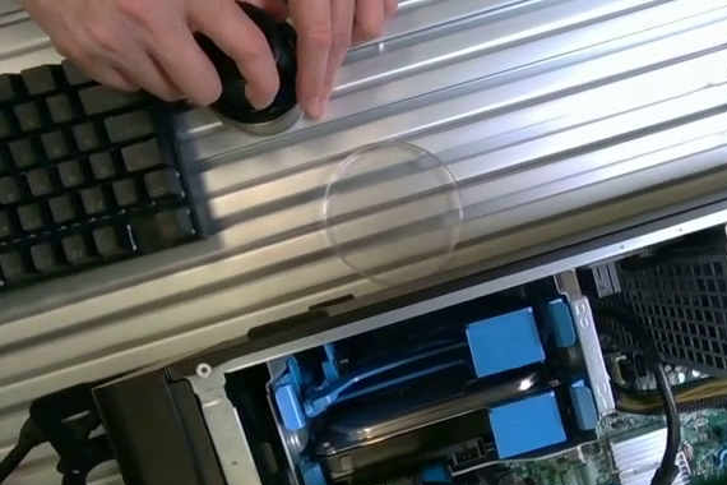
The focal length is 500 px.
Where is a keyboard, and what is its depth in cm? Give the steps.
Location: (95, 190)
Endpoints: (51, 65), (103, 265)
Size in pixels = √((103 − 51)² + (265 − 65)²) = 207 px
Real size ≈ 12.2 cm
Distance from the camera = focal length × real size / size in pixels = 500 × 12.2 / 207 = 29.5 cm
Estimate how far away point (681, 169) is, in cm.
35.0
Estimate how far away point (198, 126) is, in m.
0.334
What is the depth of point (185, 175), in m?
0.319
